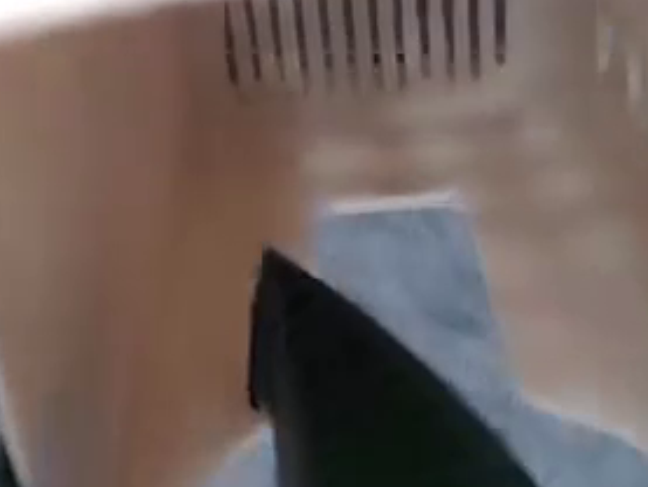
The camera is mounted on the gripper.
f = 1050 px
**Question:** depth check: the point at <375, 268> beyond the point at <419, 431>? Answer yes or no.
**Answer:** Yes

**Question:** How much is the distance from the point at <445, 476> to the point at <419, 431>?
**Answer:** 0.007 m

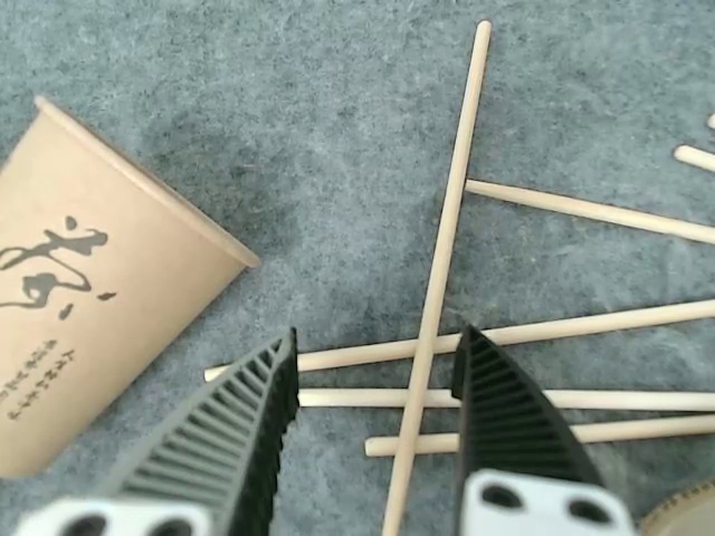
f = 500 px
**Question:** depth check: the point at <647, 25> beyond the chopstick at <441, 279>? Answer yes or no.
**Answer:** Yes

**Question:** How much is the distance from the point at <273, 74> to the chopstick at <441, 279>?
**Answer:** 0.106 m

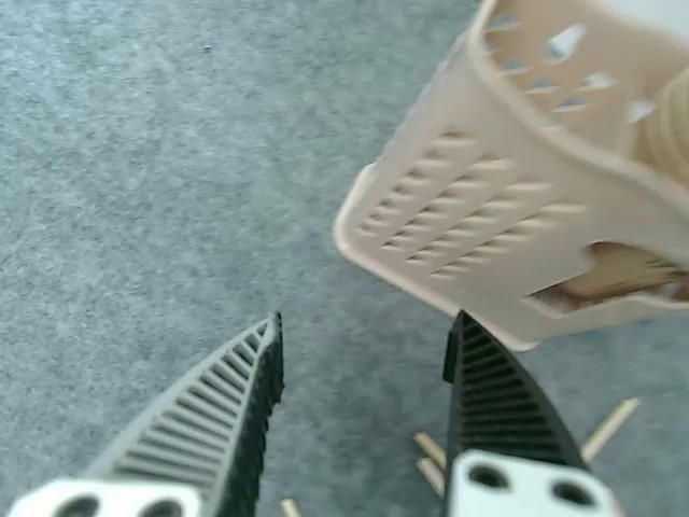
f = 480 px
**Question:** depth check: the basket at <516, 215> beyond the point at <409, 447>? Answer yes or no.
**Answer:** No

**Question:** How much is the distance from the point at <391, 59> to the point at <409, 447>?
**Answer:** 0.241 m

